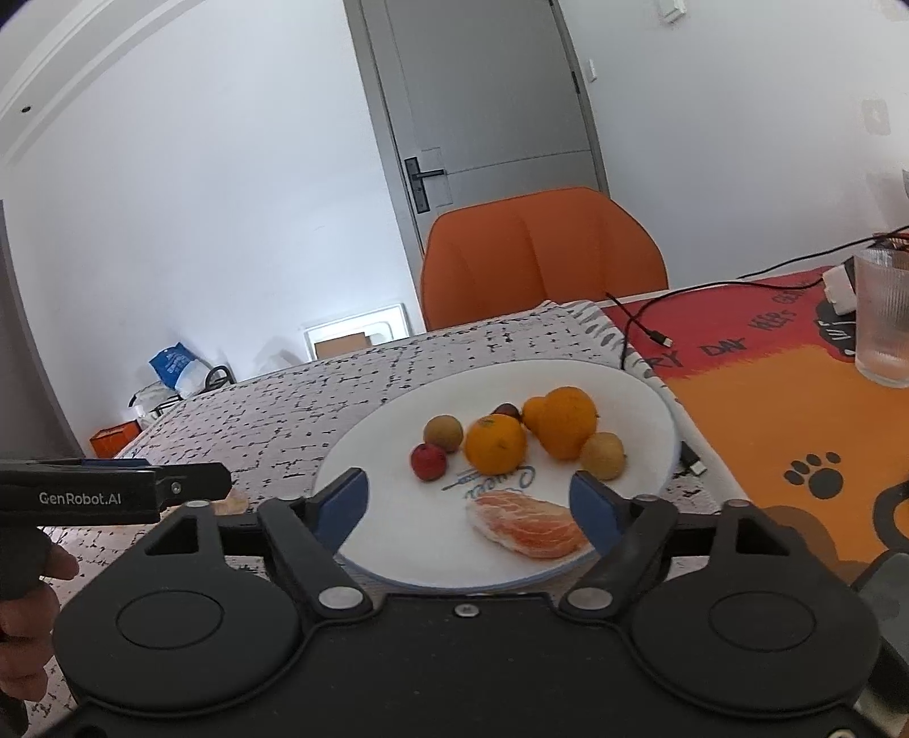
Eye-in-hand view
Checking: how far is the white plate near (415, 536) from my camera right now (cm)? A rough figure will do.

roughly 22 centimeters

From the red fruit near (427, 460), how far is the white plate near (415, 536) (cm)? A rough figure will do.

roughly 5 centimeters

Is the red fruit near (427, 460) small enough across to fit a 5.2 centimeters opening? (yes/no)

yes

